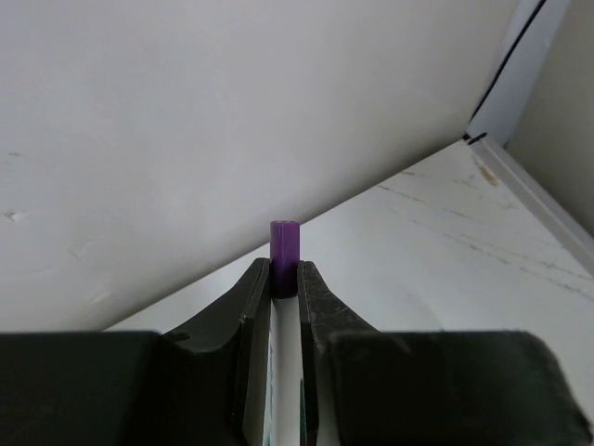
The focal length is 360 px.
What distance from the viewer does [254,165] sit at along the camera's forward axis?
12.66 inches

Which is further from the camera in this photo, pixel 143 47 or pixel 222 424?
pixel 143 47

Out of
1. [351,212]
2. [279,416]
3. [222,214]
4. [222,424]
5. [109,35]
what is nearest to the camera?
[222,424]

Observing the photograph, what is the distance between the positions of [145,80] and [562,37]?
43.4 cm

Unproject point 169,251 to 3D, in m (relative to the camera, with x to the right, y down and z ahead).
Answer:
(-0.127, 0.022, 0.353)

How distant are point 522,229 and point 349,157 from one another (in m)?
0.21

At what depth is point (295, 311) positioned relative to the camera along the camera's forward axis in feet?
0.46

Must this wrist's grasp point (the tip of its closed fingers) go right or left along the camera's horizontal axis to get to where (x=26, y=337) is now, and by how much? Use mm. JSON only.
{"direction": "left", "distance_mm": 20}

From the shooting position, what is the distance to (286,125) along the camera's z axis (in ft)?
0.99

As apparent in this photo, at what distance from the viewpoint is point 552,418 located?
29mm

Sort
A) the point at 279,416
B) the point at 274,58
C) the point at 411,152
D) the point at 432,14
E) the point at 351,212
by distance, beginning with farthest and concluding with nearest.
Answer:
1. the point at 411,152
2. the point at 351,212
3. the point at 432,14
4. the point at 274,58
5. the point at 279,416

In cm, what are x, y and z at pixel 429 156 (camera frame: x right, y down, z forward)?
(15.9, -8.8, 44.3)

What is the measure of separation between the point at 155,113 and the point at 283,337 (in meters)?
0.17

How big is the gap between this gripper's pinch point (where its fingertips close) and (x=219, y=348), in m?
0.09

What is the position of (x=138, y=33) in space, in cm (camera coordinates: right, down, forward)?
(-8.5, -10.2, 18.9)

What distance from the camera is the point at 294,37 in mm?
240

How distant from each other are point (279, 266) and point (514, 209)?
37.6 centimetres

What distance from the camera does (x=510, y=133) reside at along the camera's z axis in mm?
518

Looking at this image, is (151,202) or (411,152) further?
(411,152)

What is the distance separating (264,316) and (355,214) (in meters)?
0.31

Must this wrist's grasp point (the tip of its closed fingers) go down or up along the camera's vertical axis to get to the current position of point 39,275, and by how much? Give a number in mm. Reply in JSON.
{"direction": "down", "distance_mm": 22}

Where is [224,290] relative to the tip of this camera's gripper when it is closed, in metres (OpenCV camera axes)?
(-0.074, 0.049, 0.234)

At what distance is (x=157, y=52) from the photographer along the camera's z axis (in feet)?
0.66

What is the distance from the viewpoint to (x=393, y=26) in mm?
278

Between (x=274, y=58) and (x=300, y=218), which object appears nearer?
(x=274, y=58)

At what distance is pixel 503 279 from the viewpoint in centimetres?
37.7

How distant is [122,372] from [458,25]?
375mm
